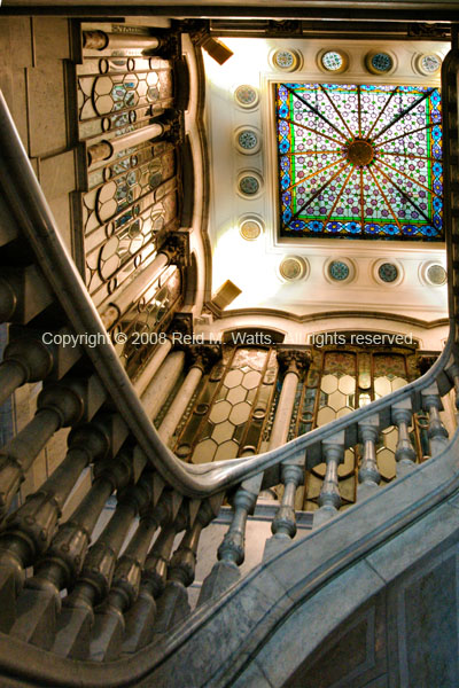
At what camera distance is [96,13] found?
5.75 meters

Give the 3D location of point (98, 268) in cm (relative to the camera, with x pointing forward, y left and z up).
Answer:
(856, 163, 93)

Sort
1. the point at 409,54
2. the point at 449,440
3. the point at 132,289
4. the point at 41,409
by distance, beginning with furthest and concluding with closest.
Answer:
the point at 409,54
the point at 132,289
the point at 449,440
the point at 41,409

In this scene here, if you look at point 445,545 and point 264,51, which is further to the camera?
point 264,51

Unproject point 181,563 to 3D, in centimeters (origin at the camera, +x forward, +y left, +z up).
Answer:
(332, 23, -106)

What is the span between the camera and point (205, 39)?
35.9 feet

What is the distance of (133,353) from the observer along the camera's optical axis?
32.8 ft

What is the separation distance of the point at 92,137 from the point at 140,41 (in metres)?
2.05

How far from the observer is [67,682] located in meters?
2.19

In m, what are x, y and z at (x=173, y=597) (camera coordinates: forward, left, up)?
(3.18, 0.26, -1.17)

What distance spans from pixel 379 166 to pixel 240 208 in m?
2.82

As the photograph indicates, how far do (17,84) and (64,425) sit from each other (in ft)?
15.1

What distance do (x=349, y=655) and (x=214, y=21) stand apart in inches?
387

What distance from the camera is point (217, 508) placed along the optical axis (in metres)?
3.94

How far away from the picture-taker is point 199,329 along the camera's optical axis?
12031 mm

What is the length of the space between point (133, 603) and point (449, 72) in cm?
619

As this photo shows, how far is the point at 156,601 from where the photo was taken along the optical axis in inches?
124

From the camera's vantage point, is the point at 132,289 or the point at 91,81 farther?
the point at 132,289

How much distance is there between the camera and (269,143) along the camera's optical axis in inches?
514

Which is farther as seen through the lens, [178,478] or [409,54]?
[409,54]

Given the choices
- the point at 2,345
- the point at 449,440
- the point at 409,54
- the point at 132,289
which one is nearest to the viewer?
the point at 449,440

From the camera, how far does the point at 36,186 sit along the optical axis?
92.2 inches

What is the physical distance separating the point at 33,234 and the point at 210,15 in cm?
405
